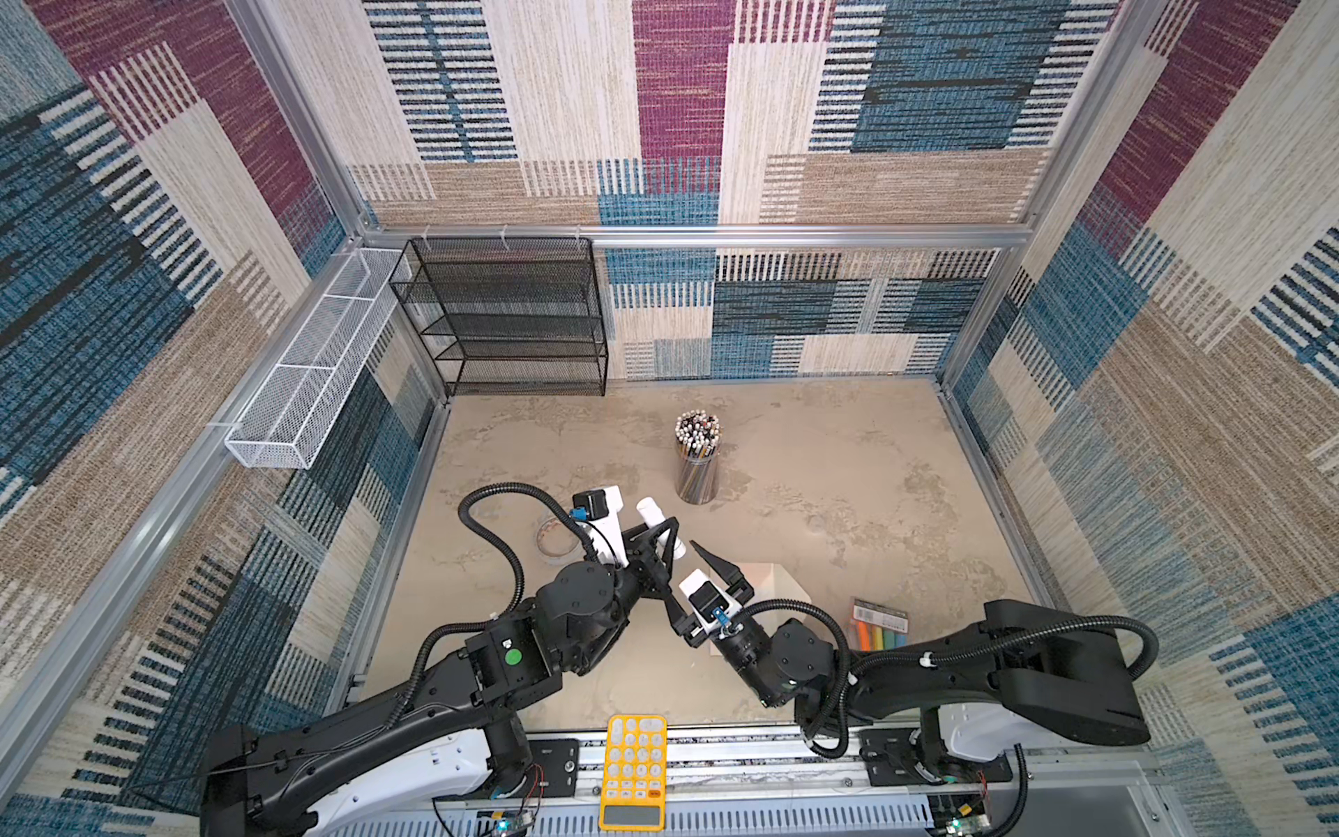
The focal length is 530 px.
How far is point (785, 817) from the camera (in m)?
0.716
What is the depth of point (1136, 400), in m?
0.754
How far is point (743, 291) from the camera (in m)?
1.081
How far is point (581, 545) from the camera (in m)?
0.574
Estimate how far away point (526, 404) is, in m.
1.199
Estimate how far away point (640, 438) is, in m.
1.134
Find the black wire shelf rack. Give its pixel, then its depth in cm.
(491, 317), 111.7 cm
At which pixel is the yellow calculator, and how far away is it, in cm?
(634, 794), 71.7 cm
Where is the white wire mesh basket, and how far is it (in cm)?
(286, 423), 71.3 cm
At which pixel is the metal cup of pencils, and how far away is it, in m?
(697, 432), 0.893 m
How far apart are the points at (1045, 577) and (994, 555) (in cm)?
10.5
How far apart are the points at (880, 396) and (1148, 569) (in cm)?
57.5
